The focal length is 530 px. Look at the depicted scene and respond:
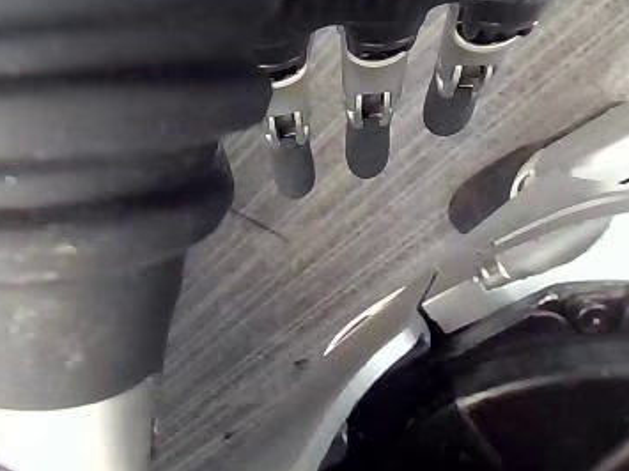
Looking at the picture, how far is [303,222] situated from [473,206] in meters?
0.19

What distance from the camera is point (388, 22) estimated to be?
0.11 m

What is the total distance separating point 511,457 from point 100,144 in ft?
0.32

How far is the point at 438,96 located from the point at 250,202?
0.51 m

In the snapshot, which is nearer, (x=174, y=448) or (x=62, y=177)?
(x=62, y=177)

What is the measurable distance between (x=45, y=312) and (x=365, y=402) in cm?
7.9

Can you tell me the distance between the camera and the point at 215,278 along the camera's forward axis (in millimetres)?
712

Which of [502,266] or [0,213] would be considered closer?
[0,213]

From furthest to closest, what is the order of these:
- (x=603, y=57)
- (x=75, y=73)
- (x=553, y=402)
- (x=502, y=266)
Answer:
(x=603, y=57)
(x=502, y=266)
(x=553, y=402)
(x=75, y=73)

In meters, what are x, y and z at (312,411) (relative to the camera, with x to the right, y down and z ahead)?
(0.000, 0.031, 0.093)

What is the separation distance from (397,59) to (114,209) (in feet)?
0.40

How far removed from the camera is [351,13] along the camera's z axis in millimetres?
104

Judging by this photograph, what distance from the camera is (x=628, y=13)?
56.7 centimetres

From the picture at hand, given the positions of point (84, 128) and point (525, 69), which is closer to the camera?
point (84, 128)

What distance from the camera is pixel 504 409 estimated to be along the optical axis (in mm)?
111

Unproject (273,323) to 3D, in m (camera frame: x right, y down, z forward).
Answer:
(-0.053, 0.115, 0.691)

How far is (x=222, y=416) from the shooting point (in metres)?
0.72

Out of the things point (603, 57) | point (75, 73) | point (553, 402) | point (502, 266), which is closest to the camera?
point (75, 73)

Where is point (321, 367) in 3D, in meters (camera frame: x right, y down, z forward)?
(0.002, 0.030, 0.119)

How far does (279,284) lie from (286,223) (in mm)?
78

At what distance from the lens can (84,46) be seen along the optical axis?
45mm

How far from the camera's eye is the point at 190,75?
0.05 metres

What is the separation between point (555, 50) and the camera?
58.4 cm
